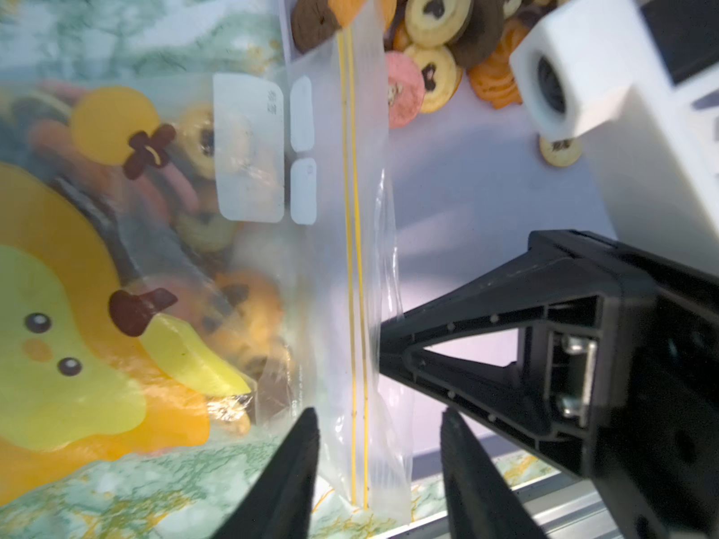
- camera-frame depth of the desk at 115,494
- About 176mm.
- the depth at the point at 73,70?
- About 138mm.
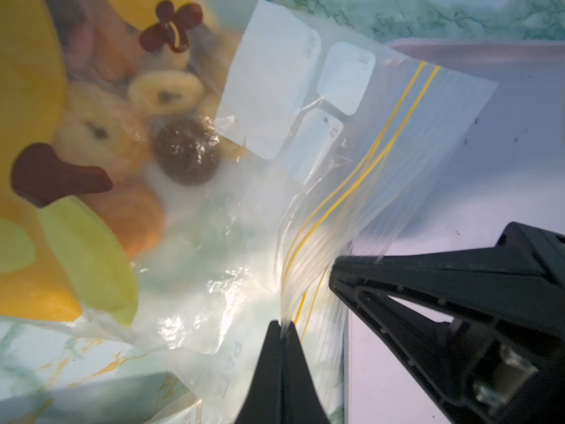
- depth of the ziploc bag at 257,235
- About 138mm.
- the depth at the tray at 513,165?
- About 190mm.
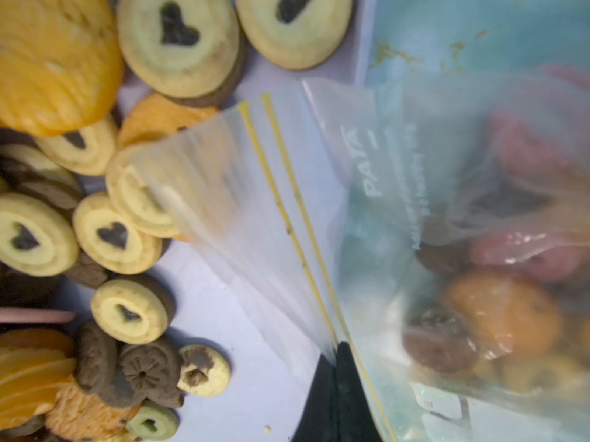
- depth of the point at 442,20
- About 70mm.
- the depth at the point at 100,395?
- About 129mm.
